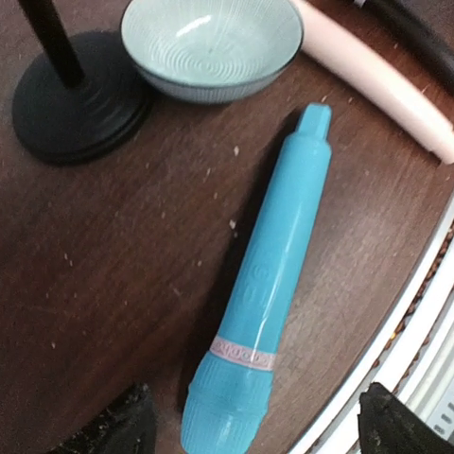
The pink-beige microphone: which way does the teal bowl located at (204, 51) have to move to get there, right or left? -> right
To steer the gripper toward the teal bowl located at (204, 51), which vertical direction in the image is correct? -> up
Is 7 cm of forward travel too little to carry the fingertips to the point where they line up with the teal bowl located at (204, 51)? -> yes
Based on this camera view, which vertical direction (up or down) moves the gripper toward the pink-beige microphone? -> up
